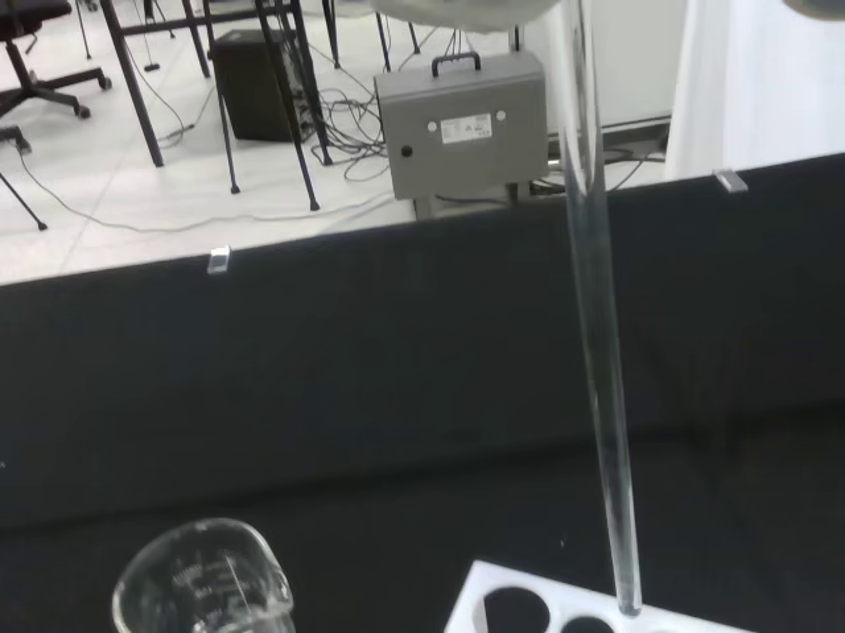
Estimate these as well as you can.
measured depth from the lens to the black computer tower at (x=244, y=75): 283.2 cm
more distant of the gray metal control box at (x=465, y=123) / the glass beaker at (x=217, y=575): the gray metal control box
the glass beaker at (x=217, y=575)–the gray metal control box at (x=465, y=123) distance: 190.6 cm
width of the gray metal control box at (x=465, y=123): 43.2 cm
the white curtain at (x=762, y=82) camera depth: 136.1 cm
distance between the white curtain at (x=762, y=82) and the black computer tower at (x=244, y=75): 194.8 cm
